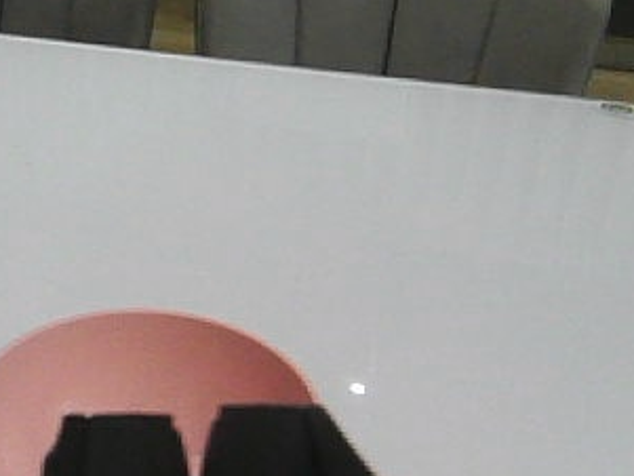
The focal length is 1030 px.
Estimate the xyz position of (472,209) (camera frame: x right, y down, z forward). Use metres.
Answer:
(0.102, -0.019, 0.711)

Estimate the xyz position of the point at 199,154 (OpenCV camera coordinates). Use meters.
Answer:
(-0.084, -0.060, 0.741)

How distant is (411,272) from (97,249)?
186mm

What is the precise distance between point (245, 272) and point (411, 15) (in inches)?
32.15

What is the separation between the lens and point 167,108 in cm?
81.0

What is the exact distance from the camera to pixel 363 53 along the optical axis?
1363mm

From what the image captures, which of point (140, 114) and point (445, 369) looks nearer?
point (445, 369)

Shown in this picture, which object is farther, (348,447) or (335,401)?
(335,401)

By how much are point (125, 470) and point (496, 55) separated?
125.2 centimetres

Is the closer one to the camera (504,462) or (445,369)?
(504,462)

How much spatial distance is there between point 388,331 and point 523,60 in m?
0.787

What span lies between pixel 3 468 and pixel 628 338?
0.347m

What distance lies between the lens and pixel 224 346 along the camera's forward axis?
444 millimetres

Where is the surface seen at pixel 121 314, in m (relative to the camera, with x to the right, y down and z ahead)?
(-0.085, 0.034, 0.445)

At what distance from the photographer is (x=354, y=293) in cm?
59.7

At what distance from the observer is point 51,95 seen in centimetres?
80.6

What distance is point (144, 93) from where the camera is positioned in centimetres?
83.1

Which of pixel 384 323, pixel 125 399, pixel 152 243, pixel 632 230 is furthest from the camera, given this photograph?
pixel 632 230

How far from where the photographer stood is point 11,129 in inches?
29.19

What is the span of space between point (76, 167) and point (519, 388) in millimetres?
331

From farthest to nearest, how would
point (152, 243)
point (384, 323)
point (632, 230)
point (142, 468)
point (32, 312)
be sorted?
point (632, 230) → point (152, 243) → point (384, 323) → point (32, 312) → point (142, 468)

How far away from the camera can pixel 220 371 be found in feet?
1.436

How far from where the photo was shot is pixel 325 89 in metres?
0.883
